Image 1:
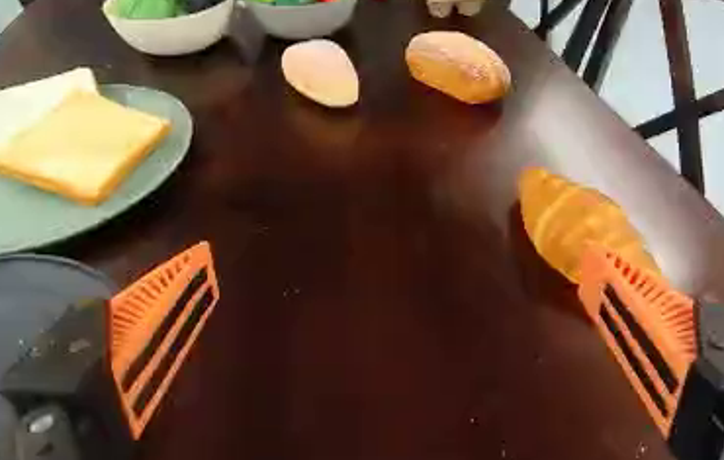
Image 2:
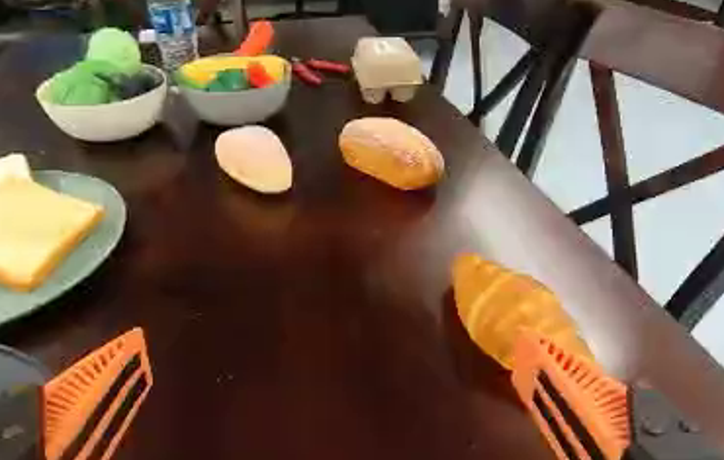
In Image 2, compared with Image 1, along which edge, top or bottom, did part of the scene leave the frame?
bottom
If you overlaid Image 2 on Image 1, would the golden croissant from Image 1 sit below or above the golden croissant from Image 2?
above
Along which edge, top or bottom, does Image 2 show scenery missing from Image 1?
top
